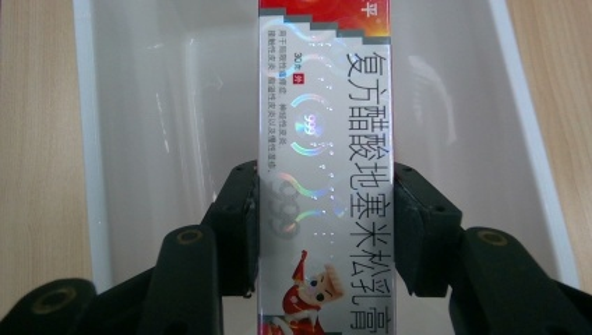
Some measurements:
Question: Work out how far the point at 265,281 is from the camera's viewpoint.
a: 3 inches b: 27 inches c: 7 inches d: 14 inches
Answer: a: 3 inches

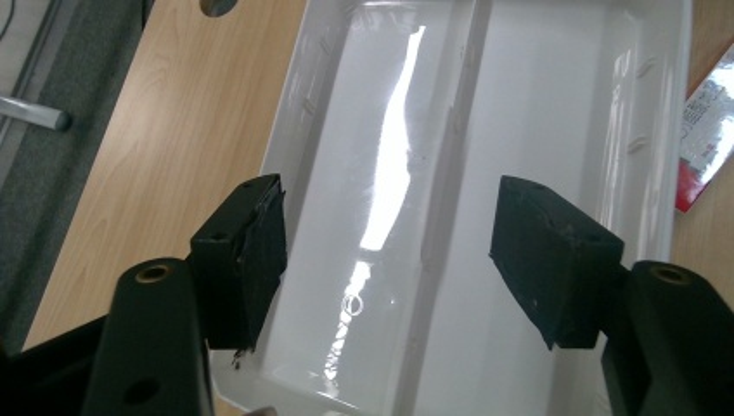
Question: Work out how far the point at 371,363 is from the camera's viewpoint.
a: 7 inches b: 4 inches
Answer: a: 7 inches

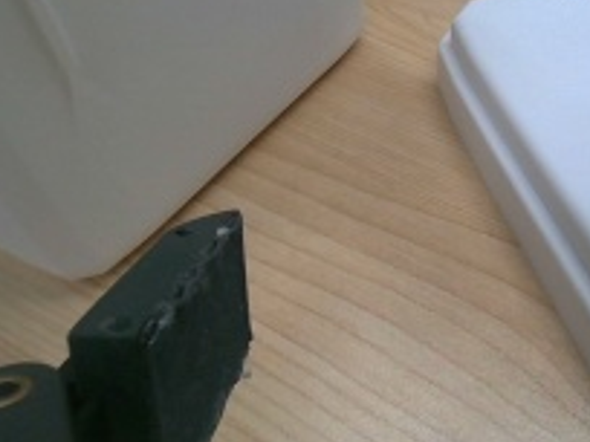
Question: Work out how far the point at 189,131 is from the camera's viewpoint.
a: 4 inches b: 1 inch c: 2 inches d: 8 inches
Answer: d: 8 inches

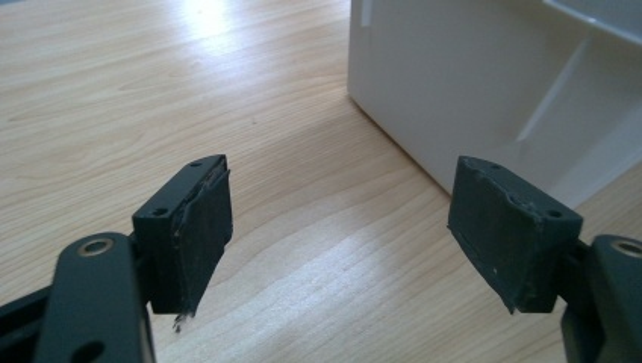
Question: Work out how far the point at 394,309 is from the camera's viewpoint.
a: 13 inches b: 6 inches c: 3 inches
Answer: b: 6 inches

